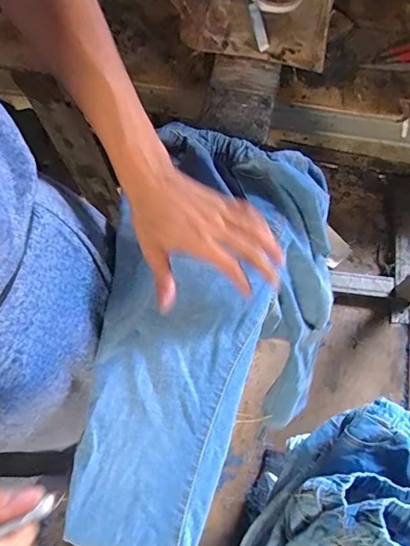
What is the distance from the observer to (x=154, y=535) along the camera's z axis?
43.0 cm

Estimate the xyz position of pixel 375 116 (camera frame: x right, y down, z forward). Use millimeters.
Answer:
(258, -235, 650)

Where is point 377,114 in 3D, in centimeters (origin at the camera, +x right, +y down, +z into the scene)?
(25.7, -23.4, 63.9)

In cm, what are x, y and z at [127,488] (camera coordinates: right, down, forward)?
(-7.8, 22.1, 44.7)

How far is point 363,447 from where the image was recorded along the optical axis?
0.72m

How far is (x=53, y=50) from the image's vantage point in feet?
1.39

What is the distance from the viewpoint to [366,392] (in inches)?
51.12

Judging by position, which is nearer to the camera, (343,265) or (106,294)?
(106,294)

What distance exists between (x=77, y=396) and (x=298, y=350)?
334 millimetres

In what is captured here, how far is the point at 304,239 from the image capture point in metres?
0.56

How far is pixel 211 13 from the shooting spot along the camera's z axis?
25.55 inches

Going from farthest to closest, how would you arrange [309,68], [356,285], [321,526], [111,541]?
[356,285] > [321,526] > [309,68] > [111,541]

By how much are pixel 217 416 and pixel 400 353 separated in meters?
1.04

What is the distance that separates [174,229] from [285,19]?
38.5 cm

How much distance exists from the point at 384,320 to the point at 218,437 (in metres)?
1.03

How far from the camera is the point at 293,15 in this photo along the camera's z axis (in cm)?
63.3

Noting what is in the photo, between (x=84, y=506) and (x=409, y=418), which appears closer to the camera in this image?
(x=84, y=506)

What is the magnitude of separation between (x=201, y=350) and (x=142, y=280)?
0.345 ft

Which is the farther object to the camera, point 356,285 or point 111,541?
point 356,285

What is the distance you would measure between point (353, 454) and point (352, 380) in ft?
2.02

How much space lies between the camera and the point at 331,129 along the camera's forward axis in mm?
699

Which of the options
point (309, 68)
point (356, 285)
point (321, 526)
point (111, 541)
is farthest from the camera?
point (356, 285)

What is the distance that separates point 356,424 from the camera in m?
0.75
